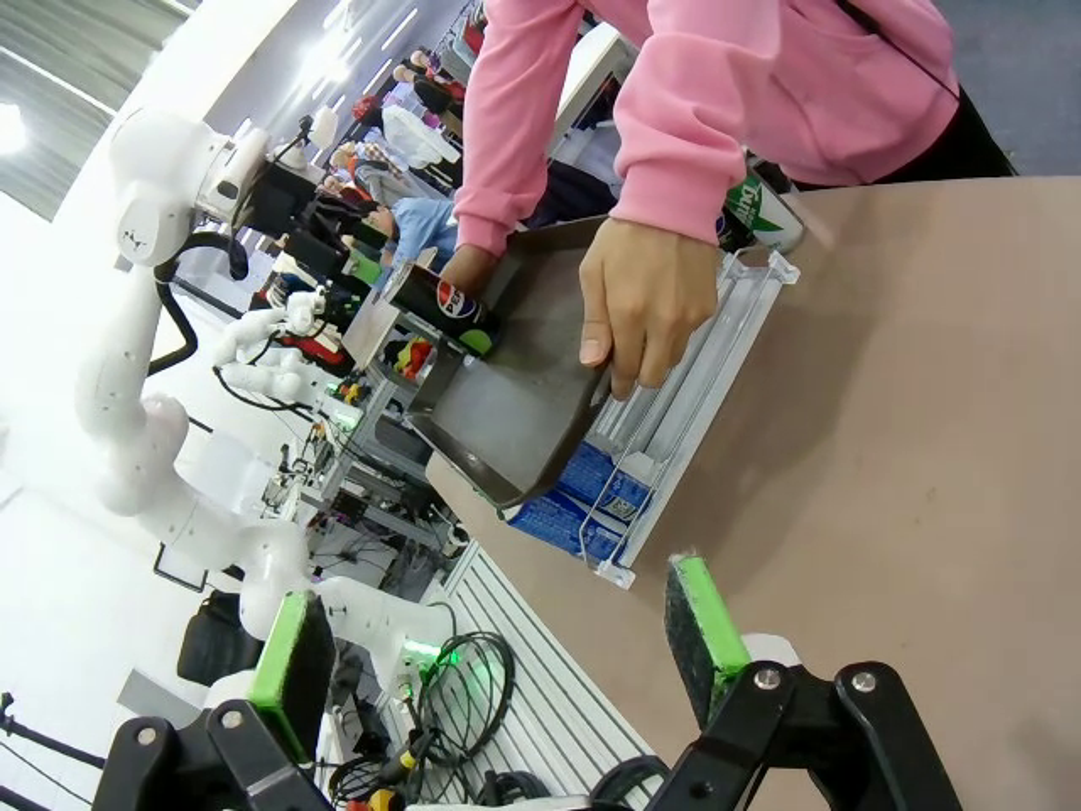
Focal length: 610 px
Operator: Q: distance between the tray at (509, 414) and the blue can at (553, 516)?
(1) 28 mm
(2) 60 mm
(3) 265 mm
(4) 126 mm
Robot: (4) 126 mm
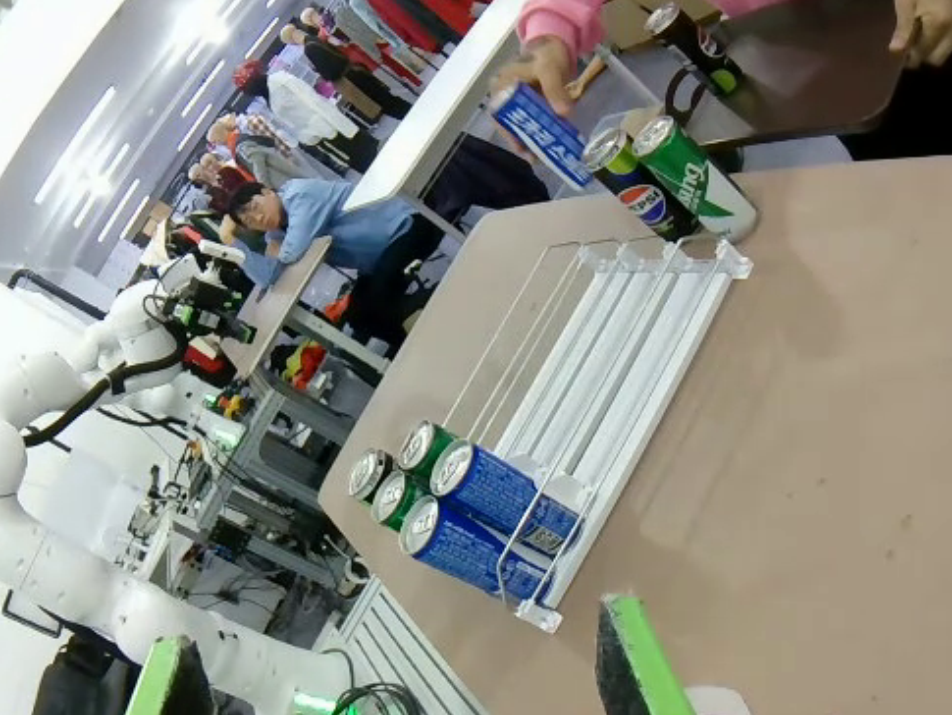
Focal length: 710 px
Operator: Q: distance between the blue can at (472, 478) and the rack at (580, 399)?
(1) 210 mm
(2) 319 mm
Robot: (1) 210 mm
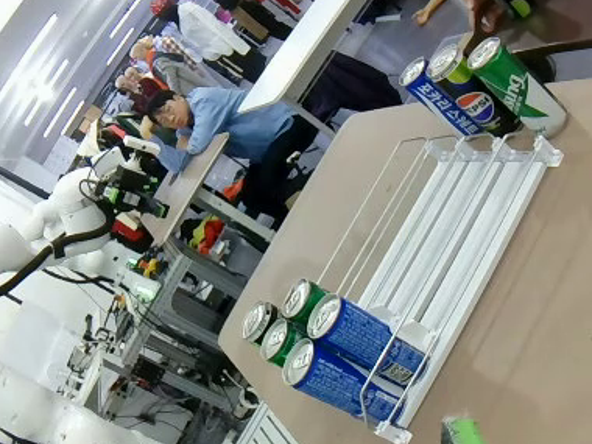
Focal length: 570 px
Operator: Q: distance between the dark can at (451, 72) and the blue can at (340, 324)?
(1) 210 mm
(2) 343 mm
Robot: (2) 343 mm
